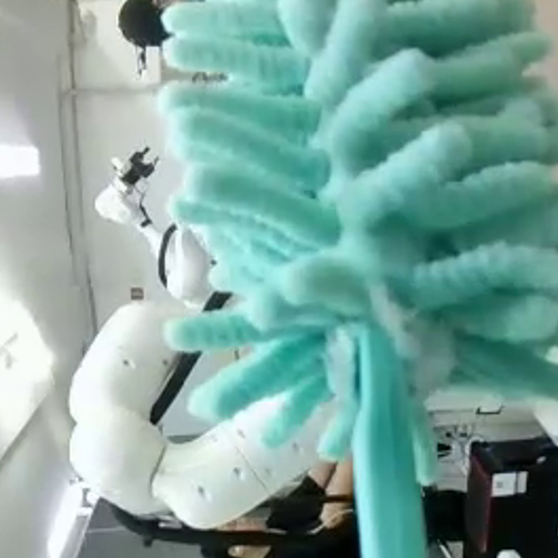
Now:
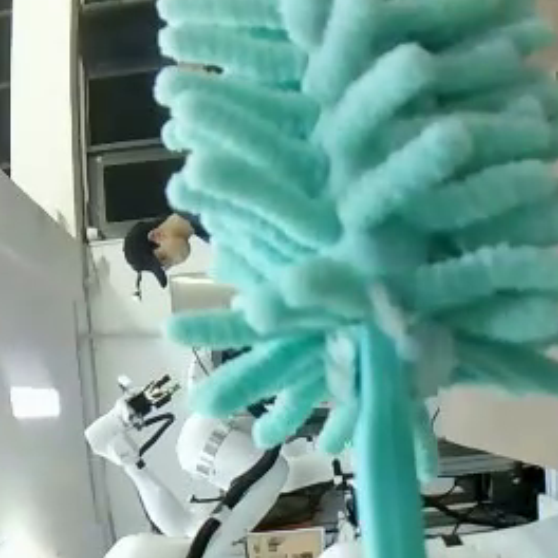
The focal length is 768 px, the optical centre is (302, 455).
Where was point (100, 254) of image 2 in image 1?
[87, 9]
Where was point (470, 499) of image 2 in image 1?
hidden
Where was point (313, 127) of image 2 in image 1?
moved
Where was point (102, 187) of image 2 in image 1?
out of view
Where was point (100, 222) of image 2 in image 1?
out of view
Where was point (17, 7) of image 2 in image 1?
out of view
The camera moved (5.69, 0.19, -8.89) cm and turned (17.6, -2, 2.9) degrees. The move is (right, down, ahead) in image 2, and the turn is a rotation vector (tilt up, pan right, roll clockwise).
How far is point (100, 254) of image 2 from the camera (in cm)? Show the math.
Match in image 1: (87, 9)
Lens distortion: too large to triangulate
Estimated depth ≈ 561.9 cm
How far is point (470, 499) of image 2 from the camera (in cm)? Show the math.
Match in image 1: hidden, so can't triangulate
Estimated depth ≈ 262.9 cm
